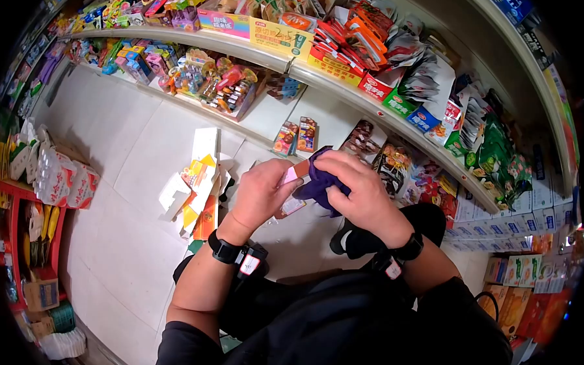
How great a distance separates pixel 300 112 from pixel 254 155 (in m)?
0.306

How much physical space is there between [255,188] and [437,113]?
1.494ft

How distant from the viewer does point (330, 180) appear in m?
0.281

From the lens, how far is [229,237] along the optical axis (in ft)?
1.008

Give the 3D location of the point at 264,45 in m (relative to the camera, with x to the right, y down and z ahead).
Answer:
(-0.067, -0.343, 0.414)

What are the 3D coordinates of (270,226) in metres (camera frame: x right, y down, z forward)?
(-0.095, 0.198, 0.890)

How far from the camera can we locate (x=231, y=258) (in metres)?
0.310

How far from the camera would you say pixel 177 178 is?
813mm

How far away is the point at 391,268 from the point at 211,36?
2.220 feet

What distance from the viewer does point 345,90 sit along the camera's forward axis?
0.430 m

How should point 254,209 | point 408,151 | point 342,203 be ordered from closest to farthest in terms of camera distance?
point 342,203 < point 254,209 < point 408,151

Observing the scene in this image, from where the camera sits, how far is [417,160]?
85.8 centimetres

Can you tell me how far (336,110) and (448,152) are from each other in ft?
1.785

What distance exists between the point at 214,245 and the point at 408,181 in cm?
80.7

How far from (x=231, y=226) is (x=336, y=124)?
0.666 m

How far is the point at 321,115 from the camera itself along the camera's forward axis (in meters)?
0.831

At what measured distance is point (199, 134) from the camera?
2.865ft

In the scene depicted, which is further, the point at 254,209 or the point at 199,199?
the point at 199,199

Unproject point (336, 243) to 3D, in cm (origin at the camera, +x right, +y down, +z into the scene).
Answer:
(19.9, 27.5, 86.0)

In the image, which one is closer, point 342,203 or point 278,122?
point 342,203

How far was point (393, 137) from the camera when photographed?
797 millimetres

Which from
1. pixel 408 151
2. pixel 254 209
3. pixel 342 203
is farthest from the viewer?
pixel 408 151

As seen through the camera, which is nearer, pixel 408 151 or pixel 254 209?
pixel 254 209
